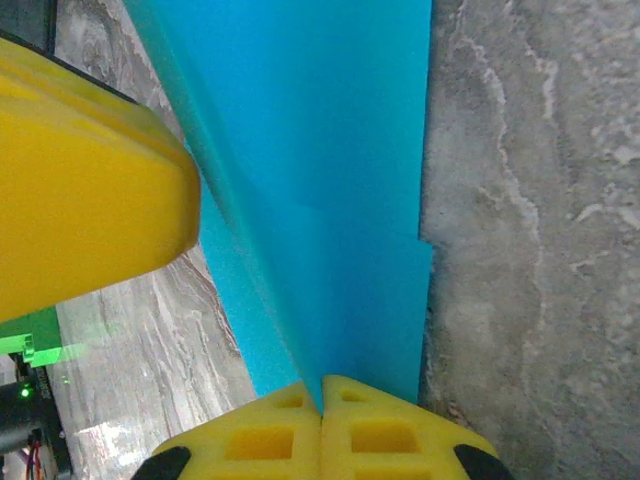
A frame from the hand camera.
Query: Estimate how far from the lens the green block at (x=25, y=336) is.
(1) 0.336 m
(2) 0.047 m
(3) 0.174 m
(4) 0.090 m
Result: 1
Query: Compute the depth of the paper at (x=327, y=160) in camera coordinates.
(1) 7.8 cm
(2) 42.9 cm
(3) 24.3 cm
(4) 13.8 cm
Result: 1
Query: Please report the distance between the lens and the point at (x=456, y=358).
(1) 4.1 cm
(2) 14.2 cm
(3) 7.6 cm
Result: 3
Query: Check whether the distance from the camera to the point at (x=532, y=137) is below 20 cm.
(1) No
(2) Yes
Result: 2
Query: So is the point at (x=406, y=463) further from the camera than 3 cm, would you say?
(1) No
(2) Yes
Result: 2
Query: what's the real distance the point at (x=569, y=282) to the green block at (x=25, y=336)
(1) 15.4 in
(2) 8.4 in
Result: 1
